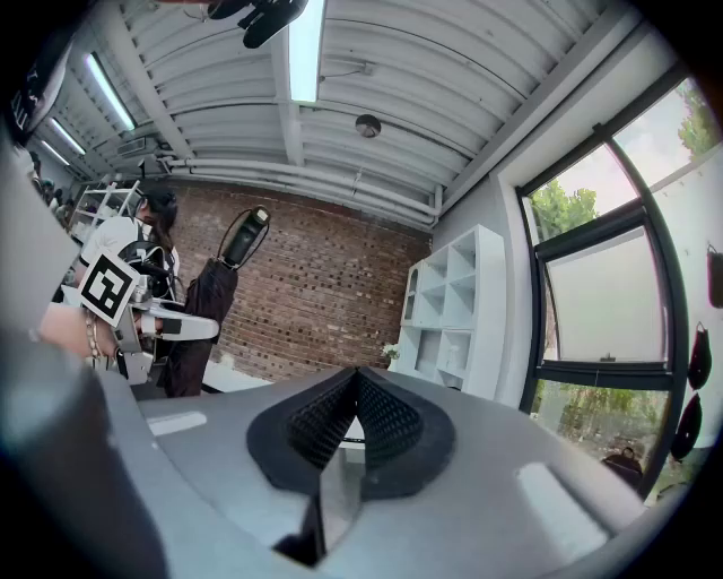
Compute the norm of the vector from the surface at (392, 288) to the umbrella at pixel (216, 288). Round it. Approx. 174 centimetres
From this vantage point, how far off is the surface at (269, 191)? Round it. Approx. 178 centimetres
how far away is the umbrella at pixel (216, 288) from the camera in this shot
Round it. Approx. 20 centimetres
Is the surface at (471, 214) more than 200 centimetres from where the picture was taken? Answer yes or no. No
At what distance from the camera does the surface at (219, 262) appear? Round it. Approx. 21 centimetres
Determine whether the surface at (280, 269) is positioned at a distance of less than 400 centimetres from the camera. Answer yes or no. Yes
